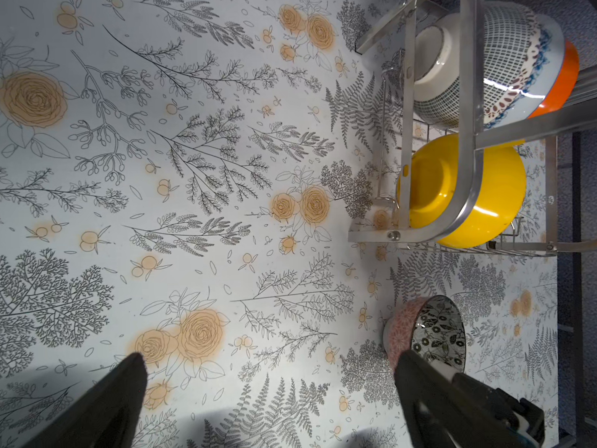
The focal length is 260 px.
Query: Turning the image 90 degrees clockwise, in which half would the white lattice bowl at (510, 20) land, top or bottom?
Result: bottom
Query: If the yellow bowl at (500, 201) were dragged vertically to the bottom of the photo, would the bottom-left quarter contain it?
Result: no
